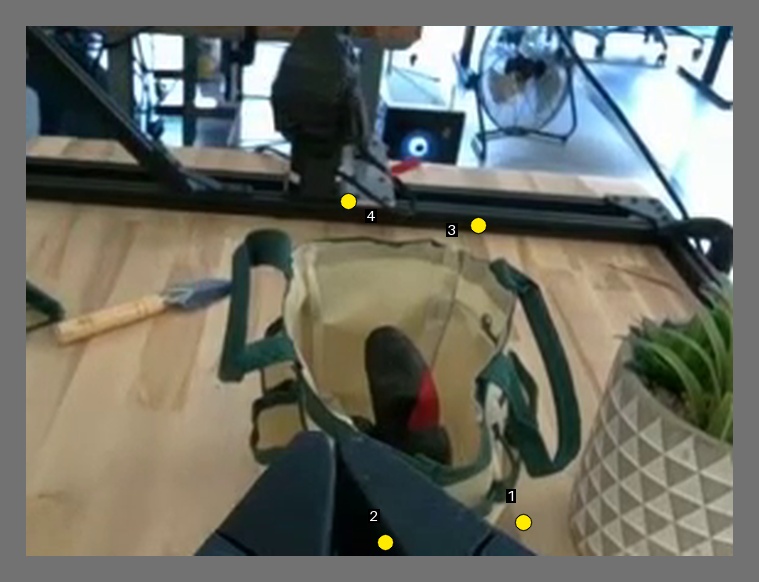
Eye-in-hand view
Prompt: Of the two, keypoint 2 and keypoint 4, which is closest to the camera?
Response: keypoint 2

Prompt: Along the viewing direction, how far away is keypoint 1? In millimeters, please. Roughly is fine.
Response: 501 millimeters

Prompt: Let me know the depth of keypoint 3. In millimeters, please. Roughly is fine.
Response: 852 millimeters

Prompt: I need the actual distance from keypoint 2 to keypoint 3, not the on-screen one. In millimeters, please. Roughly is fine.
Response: 785 millimeters

